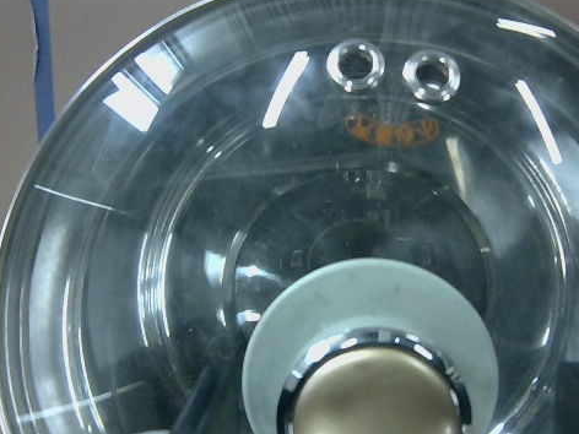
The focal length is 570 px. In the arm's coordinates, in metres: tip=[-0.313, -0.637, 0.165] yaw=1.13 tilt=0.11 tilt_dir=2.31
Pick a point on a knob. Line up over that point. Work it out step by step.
Knob: pixel (375, 426)
Where the gripper would land: (394, 386)
Gap right in the picture ≈ -0.007 m
Gap up in the picture ≈ 0.002 m
Picture right, in the arm's axes = (cos(yaw), sin(yaw)) = (cos(1.13), sin(1.13)) = (0.427, 0.904)
Picture up, in the arm's axes = (-sin(yaw), cos(yaw)) = (-0.904, 0.427)
Move = gap right * picture right + gap up * picture up = -0.007 * (0.427, 0.904) + 0.002 * (-0.904, 0.427) = (-0.005, -0.005) m
Goal = tip + move = (-0.313, -0.637) + (-0.005, -0.005) = (-0.318, -0.642) m
Length of the move = sqrt((-0.005)^2 + (-0.005)^2) = 0.007 m
Lined up already (within 0.02 m)? 0.007 < 0.02, so yes
